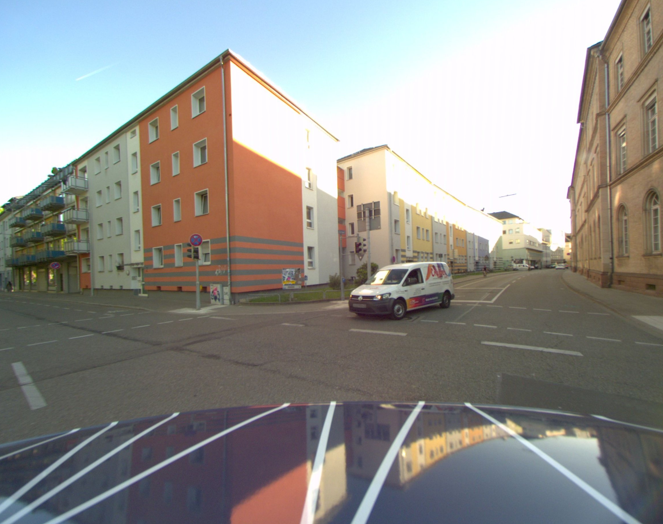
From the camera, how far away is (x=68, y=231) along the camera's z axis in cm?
2750

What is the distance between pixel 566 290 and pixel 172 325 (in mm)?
21947

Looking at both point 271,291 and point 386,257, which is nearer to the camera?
point 271,291

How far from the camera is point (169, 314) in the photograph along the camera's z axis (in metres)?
12.2

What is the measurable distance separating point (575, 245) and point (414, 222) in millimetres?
33546

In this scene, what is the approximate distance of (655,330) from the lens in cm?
649

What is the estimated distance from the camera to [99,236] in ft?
74.3

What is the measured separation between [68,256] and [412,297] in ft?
103

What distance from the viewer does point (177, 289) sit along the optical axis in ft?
52.1

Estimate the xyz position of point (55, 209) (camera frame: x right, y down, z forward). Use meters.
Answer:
(-29.33, -5.54, 28.36)

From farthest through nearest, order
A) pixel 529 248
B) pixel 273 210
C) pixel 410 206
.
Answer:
pixel 529 248 > pixel 410 206 > pixel 273 210

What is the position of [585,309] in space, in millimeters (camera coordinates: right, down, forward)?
(9616, 1788, 9732)

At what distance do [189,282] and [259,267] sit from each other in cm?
448

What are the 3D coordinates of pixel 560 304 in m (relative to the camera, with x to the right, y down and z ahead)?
(9.70, 1.80, 10.91)

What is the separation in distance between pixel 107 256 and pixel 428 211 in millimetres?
32486

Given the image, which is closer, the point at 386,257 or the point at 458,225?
the point at 386,257

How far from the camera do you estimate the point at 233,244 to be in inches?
511

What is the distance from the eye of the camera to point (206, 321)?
32.3 feet

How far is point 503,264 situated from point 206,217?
72.1 metres

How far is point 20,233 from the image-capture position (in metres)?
39.7

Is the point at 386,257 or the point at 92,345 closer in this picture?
the point at 92,345

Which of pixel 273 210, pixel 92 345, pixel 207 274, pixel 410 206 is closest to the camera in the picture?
pixel 92 345

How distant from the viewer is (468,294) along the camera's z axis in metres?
15.5
